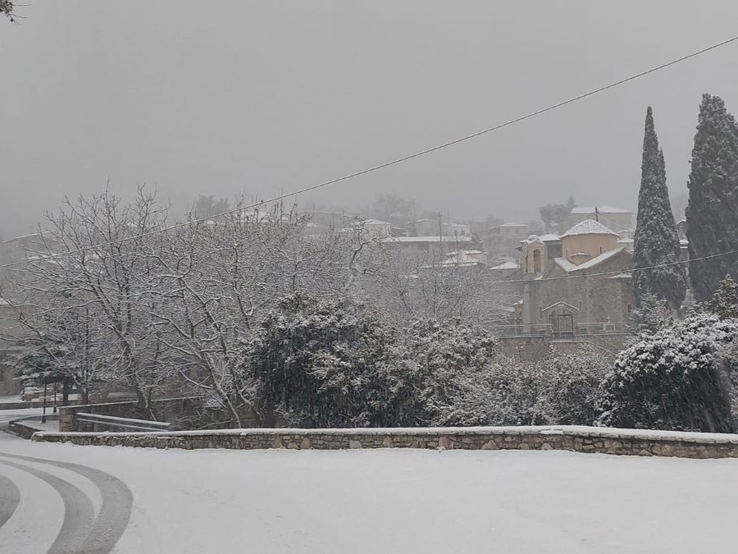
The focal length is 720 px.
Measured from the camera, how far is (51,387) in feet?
158

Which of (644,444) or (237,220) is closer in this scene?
(644,444)

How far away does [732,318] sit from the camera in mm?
14267

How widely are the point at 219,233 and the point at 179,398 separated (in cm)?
691

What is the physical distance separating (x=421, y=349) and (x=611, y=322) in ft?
117

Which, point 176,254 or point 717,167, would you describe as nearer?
point 176,254

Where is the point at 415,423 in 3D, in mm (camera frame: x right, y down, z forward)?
(1114, 3513, 17089)

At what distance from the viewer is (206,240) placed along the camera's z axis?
92.9 ft

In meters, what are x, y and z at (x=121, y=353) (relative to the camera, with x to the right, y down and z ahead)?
(-8.35, 2.58, 24.87)

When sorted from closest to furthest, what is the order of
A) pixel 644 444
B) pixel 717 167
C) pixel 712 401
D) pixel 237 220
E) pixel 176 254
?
pixel 644 444
pixel 712 401
pixel 176 254
pixel 237 220
pixel 717 167

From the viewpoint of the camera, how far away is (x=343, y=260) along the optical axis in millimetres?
30111

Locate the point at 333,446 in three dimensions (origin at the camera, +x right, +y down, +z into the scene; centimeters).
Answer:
(-65, 312, 1325)

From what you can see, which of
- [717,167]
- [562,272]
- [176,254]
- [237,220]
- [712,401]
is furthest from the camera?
[562,272]

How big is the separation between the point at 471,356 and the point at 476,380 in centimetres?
341

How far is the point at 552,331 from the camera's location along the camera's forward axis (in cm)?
4518

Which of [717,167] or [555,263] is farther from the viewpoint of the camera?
[555,263]

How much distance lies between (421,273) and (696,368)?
32862 mm

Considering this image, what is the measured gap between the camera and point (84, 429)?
912 inches

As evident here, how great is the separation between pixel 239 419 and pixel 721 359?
13.4 meters

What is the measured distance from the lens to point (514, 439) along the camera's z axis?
11.3 m

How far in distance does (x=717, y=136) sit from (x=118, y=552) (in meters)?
39.9

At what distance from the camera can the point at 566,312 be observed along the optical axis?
53635 mm

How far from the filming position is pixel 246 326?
22.9m
